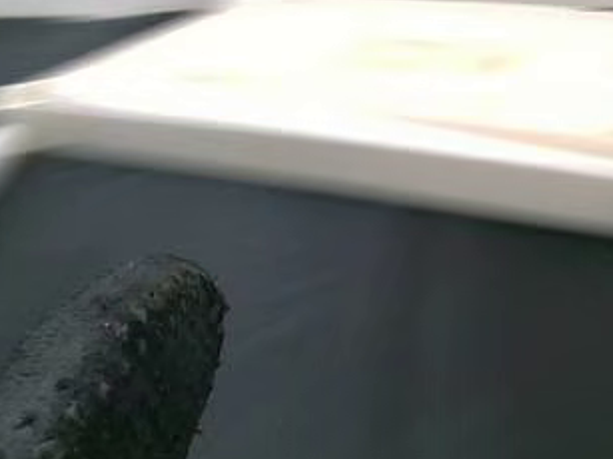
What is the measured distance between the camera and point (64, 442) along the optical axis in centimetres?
6.6

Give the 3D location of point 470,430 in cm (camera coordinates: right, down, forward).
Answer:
(6.1, 7.6, 29.5)

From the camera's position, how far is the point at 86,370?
7.3 centimetres

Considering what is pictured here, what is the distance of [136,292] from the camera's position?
0.283 feet

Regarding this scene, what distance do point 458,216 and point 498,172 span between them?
0.106ft

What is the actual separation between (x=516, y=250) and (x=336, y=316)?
0.324 feet

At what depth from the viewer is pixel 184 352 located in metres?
0.092

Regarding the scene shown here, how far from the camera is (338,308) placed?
36.9 centimetres

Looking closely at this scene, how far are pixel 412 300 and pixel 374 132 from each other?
0.134 meters

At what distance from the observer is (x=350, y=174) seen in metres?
0.477

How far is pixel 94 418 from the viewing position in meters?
0.070

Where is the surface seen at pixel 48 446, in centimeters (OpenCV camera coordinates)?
(-2.0, 1.7, 6.5)

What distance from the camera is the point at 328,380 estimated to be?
0.329 metres

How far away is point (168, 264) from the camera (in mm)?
96

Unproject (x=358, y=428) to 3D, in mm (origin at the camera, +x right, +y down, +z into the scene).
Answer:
(20, 76, 304)
